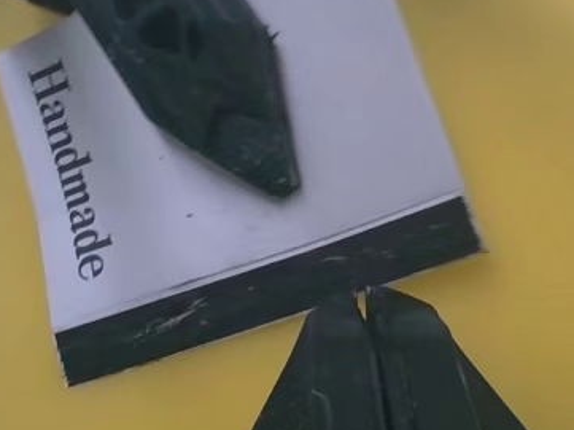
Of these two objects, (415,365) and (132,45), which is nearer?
(415,365)

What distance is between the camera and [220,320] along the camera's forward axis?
0.374 feet

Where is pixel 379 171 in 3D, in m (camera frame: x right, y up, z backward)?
(0.017, 0.008, -0.114)

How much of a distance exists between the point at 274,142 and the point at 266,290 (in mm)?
26

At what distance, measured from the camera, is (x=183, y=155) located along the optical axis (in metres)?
0.124

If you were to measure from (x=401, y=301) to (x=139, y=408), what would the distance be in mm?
59

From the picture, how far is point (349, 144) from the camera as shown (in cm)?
11.6

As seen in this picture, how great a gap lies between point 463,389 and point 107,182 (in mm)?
89

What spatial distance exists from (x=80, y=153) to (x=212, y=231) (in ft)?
0.124

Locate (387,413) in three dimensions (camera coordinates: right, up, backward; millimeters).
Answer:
(11, -22, -67)

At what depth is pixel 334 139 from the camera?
116 mm

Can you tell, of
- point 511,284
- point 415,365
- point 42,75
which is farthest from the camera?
point 42,75

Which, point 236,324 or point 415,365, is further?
point 236,324

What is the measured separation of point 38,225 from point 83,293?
0.022 metres

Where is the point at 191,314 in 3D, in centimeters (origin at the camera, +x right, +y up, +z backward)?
(-1.8, -1.8, -11.6)

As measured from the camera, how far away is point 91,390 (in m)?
0.122

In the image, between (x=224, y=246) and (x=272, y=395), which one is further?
(x=224, y=246)

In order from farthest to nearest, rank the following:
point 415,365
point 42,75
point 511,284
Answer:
point 42,75
point 511,284
point 415,365

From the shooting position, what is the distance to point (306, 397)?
0.225 feet

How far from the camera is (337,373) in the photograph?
0.234ft

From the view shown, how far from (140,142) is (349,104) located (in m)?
0.043

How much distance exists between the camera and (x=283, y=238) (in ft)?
0.376

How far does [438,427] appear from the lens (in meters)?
0.063
